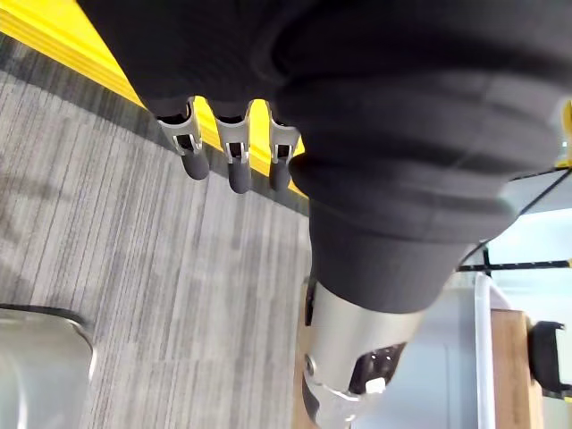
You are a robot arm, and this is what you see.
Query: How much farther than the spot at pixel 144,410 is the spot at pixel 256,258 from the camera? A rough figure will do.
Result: 26 centimetres
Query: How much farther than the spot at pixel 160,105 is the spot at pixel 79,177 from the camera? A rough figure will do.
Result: 41 centimetres
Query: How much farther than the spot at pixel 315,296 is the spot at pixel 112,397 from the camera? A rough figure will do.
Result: 43 centimetres
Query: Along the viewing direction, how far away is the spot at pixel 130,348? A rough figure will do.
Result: 54 centimetres
